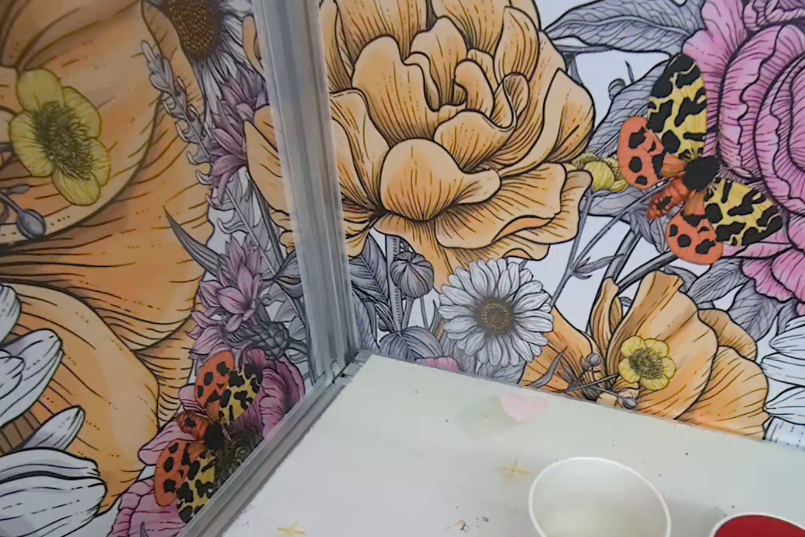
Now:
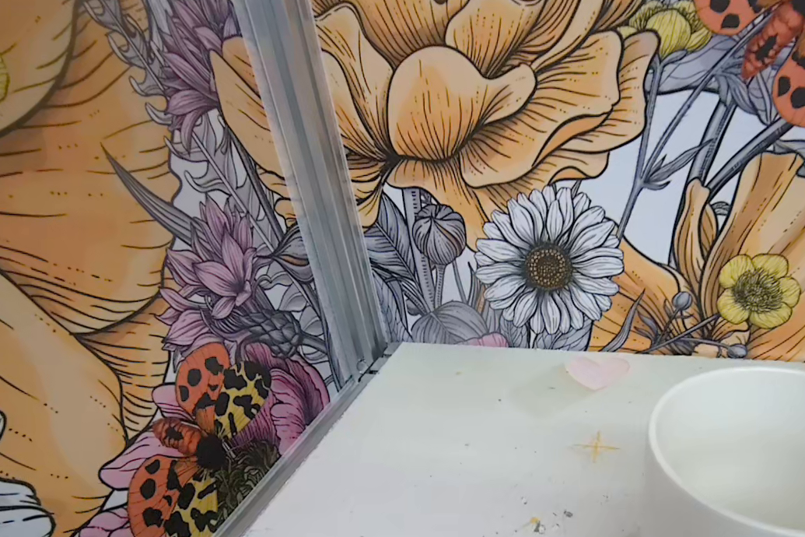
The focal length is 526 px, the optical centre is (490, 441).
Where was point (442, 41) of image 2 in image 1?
[431, 137]
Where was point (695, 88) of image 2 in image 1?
[614, 217]
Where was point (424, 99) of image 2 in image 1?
[412, 174]
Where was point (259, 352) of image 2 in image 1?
[256, 356]
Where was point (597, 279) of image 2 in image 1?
[532, 332]
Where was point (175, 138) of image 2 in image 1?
[213, 194]
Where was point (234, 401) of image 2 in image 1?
[234, 396]
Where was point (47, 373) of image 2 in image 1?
[112, 380]
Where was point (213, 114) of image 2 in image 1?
[242, 170]
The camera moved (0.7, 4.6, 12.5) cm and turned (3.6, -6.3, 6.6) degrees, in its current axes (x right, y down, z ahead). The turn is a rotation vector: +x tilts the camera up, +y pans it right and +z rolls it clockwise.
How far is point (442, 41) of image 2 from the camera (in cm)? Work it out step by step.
Same point in image 1: (431, 137)
Lens distortion: small, but non-square pixels can throw off triangulation
Estimated depth ≈ 38.5 cm
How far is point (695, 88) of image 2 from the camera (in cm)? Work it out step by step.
Same point in image 1: (614, 217)
Lens distortion: small, but non-square pixels can throw off triangulation
Estimated depth ≈ 35.5 cm
